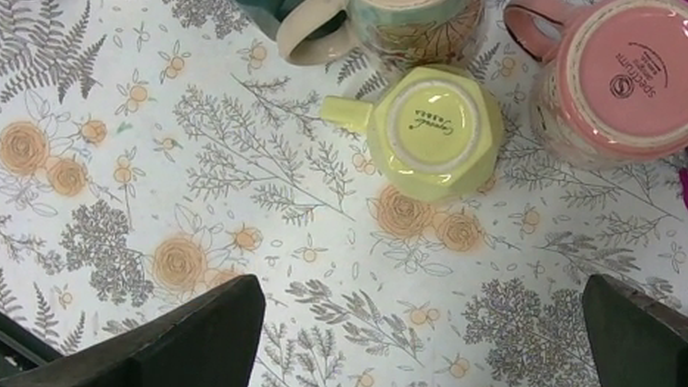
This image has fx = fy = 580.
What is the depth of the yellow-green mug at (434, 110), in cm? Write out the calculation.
Physical size ≈ 6.6 cm
Opposite edges: (379, 167), (467, 77)
Size in the image = √((467 - 379)² + (167 - 77)²) = 126 px
Depth = focal length × physical size / size in the image = 580 × 6.6 / 126 = 30.4 cm
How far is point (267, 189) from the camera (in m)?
0.42
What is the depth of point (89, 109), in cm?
42.1
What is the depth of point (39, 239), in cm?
42.7
